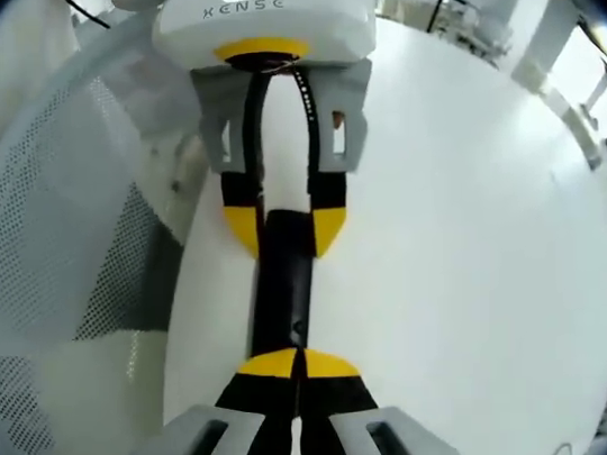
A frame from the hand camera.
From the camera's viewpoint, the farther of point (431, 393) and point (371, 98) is point (371, 98).
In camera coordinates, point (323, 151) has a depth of 129mm.
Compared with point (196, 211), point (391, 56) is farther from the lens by 130mm.
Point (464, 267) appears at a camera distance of 198mm.
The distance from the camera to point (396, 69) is 312mm.
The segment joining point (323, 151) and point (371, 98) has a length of 208mm.
